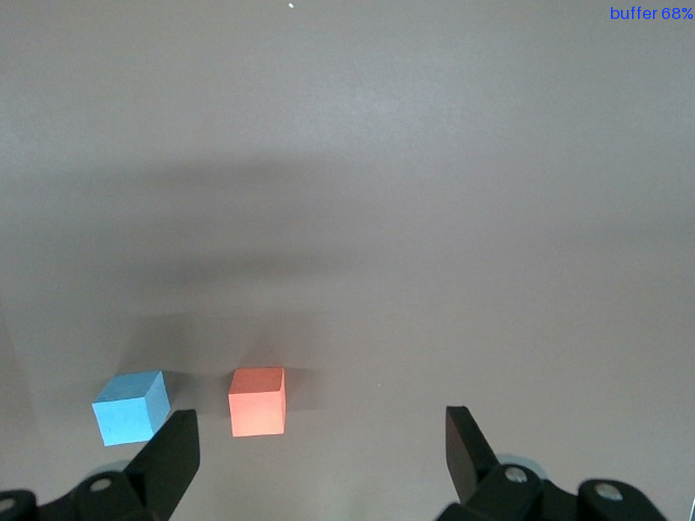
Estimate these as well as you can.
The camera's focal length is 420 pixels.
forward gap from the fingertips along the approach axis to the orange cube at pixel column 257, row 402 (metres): 0.318
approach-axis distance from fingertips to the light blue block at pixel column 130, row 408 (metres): 0.302
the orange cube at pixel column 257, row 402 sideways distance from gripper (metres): left by 0.095
